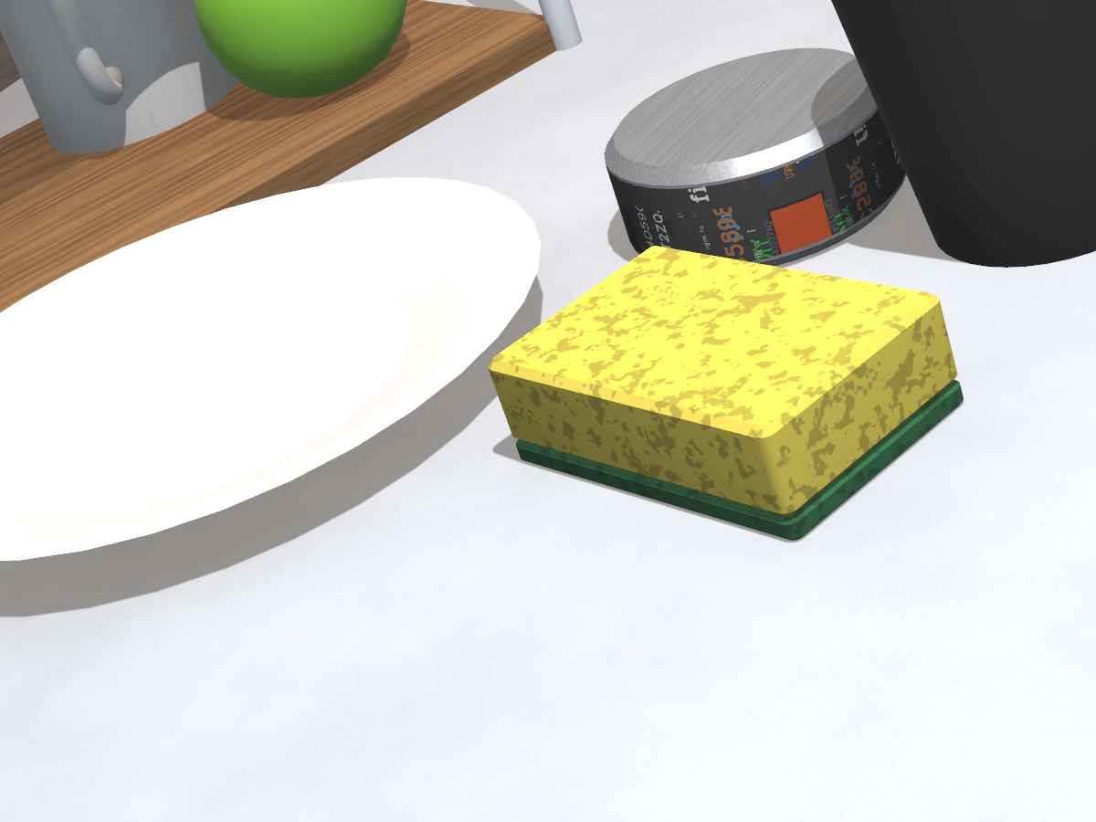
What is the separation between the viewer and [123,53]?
2.762 ft

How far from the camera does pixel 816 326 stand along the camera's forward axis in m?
0.511

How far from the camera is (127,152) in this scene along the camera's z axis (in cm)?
85.0

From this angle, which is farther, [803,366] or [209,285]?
[209,285]

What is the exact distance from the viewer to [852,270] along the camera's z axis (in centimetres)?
59.9

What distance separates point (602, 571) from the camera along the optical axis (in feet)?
1.657

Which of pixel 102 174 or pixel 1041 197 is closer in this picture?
pixel 1041 197

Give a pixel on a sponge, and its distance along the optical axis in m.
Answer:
[730, 386], 0.499 m

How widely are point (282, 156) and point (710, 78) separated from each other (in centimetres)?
19.5

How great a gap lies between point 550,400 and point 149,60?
1.226 ft

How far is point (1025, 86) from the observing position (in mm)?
537

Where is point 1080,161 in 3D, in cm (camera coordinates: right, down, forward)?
(13.5, -6.3, 55.0)

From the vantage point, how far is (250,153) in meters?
0.803

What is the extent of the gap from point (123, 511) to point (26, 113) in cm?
43.5

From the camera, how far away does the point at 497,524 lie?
1.766ft

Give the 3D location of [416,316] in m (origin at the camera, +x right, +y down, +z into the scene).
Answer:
(-0.039, -0.028, 0.647)

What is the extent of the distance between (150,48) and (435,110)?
122 millimetres

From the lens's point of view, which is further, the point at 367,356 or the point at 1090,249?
the point at 367,356
